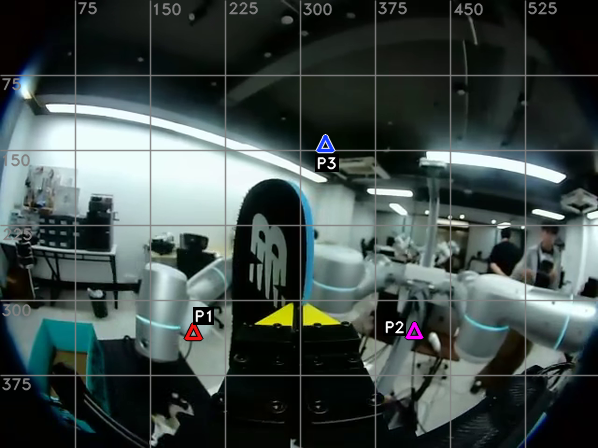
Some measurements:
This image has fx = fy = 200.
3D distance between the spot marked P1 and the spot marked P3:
15.0 feet
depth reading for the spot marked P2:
2.2 feet
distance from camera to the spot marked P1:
1.0 feet
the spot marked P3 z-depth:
13.9 feet
